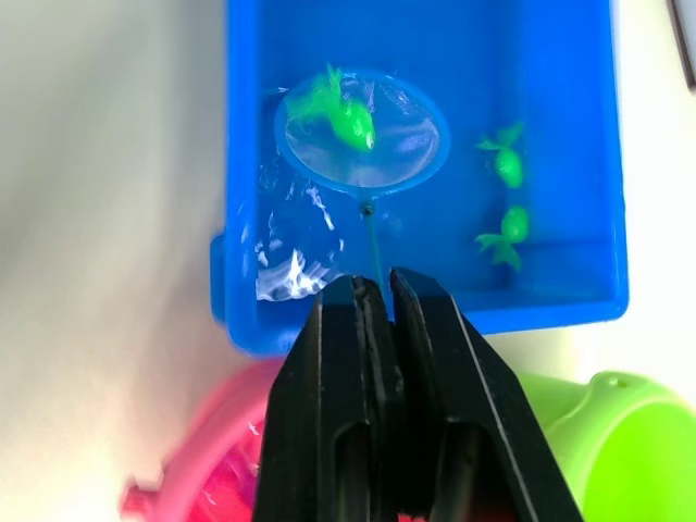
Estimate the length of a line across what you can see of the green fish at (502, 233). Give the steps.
Actual size ≈ 3.3 cm
Edges: (495, 264), (508, 209)
Size in the image = sqrt((508 - 495)^2 + (264 - 209)^2) = 57 px
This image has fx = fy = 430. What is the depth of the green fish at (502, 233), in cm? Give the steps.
Distance = focal length * actual size / size in the image = 430 * 3.3 / 57 = 24.9 cm
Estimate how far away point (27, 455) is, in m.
0.177
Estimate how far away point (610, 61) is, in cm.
20.9
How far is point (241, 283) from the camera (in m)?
0.149
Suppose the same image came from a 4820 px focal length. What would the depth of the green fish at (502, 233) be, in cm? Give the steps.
Distance = focal length * actual size / size in the image = 4820 * 3.3 / 57 = 279.1 cm
